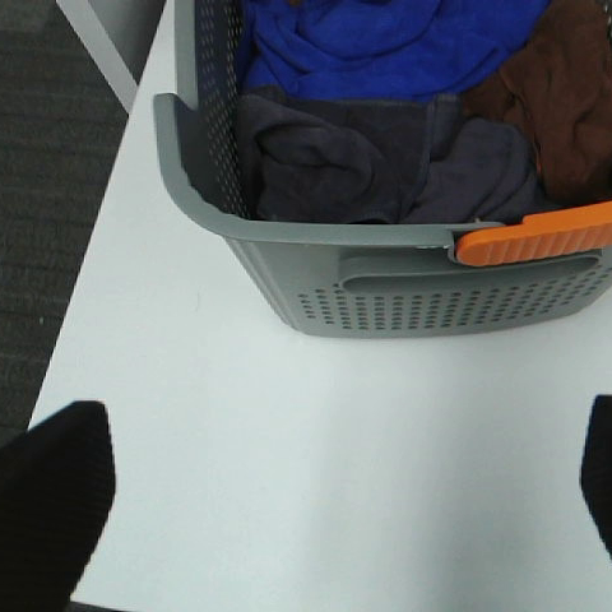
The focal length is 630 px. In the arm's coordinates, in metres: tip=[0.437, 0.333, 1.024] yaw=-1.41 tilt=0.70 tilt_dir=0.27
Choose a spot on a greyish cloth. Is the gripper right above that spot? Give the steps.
Greyish cloth: pixel (364, 158)
Spot straight below the gripper: (377, 480)
Gap right in the image ≈ -0.007 m
Gap up in the image ≈ 0.194 m
Image right, in the arm's axes = (cos(yaw), sin(yaw)) = (cos(-1.41), sin(-1.41)) = (0.160, -0.987)
Image up, in the arm's axes = (-sin(yaw), cos(yaw)) = (0.987, 0.160)
Move = gap right · image right + gap up · image up = -0.007 · (0.160, -0.987) + 0.194 · (0.987, 0.160) = (0.190, 0.038) m
New position = tip + move = (0.437, 0.333) + (0.190, 0.038) = (0.627, 0.371) m
Length of the move = √(0.190² + 0.038²) = 0.194 m
Lined up (within 0.02 m)? 0.194 ≥ 0.02, so no
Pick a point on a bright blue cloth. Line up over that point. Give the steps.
Bright blue cloth: pixel (376, 43)
Spot straight below the gripper: (377, 480)
Gap right in the image ≈ 0.001 m
Gap up in the image ≈ 0.305 m
Image right, in the arm's axes = (cos(yaw), sin(yaw)) = (cos(-1.41), sin(-1.41)) = (0.160, -0.987)
Image up, in the arm's axes = (-sin(yaw), cos(yaw)) = (0.987, 0.160)
Move = gap right · image right + gap up · image up = 0.001 · (0.160, -0.987) + 0.305 · (0.987, 0.160) = (0.301, 0.048) m
New position = tip + move = (0.437, 0.333) + (0.301, 0.048) = (0.738, 0.381) m
Length of the move = √(0.301² + 0.048²) = 0.305 m
Already lined up (within 0.02 m)? 0.305 ≥ 0.02, so no
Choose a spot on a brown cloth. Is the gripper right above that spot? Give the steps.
Brown cloth: pixel (575, 107)
Spot straight below the gripper: (377, 480)
Gap right in the image ≈ 0.126 m
Gap up in the image ≈ 0.224 m
Image right, in the arm's axes = (cos(yaw), sin(yaw)) = (cos(-1.41), sin(-1.41)) = (0.160, -0.987)
Image up, in the arm's axes = (-sin(yaw), cos(yaw)) = (0.987, 0.160)
Move = gap right · image right + gap up · image up = 0.126 · (0.160, -0.987) + 0.224 · (0.987, 0.160) = (0.241, -0.089) m
New position = tip + move = (0.437, 0.333) + (0.241, -0.089) = (0.678, 0.244) m
Length of the move = √(0.241² + (-0.089)²) = 0.257 m
Lined up (within 0.02 m)? 0.257 ≥ 0.02, so no
